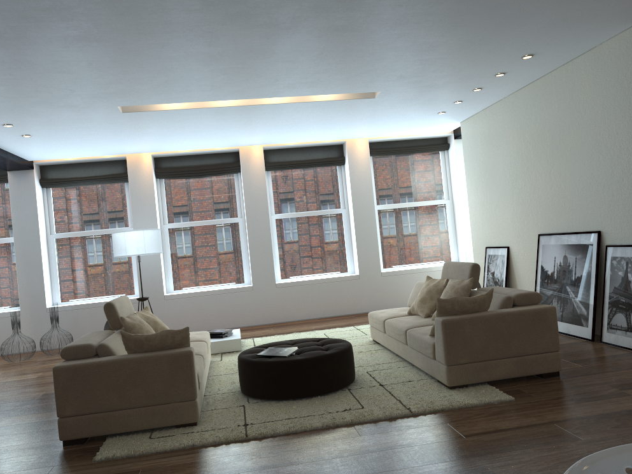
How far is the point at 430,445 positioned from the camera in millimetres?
3437

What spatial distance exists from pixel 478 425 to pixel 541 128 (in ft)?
14.2

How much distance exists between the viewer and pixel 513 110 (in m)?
7.40

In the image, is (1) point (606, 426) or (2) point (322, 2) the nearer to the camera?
(1) point (606, 426)

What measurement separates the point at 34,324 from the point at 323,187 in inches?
207

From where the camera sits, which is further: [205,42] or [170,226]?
[170,226]

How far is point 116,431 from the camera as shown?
4122 mm

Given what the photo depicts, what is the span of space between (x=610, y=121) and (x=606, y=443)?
11.6ft

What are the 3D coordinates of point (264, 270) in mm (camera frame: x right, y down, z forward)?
(-870, 559, 9522)

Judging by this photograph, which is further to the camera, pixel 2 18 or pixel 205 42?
pixel 205 42

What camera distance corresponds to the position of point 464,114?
27.8 feet

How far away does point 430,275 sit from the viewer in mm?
9946

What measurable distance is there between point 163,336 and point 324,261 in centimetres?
589

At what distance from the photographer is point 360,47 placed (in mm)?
5040

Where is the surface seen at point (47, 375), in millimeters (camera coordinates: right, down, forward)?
(-3265, 1687, 6863)

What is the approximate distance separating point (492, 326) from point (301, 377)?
5.29 feet

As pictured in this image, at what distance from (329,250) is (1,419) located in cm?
602

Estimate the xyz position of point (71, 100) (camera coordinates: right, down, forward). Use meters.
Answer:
(-2.52, -1.41, 5.82)

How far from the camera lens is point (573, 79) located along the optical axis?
6100mm

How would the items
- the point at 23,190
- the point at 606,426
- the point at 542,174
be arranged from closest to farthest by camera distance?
the point at 606,426 < the point at 542,174 < the point at 23,190

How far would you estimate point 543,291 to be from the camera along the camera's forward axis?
6.82 m

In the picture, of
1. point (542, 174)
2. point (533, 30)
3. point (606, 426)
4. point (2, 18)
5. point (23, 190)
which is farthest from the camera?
point (23, 190)

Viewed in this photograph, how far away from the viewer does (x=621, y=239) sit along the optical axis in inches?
220
